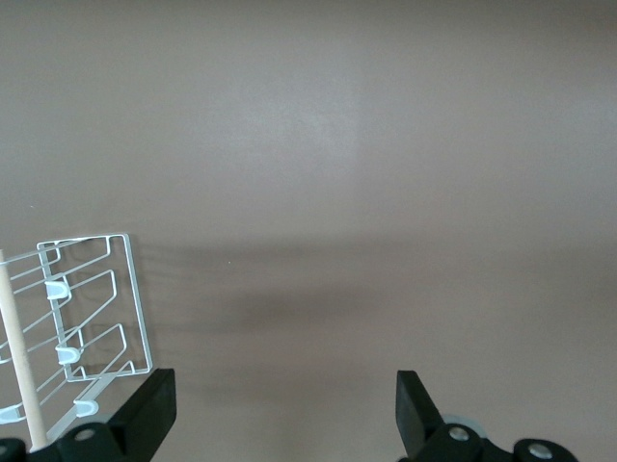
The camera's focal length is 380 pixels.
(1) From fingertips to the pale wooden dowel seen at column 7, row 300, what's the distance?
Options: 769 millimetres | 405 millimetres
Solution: 405 millimetres
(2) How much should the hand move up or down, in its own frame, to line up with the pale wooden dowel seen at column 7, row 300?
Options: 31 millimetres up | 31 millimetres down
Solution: 31 millimetres down
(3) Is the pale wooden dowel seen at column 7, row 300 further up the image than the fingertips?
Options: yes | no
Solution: yes
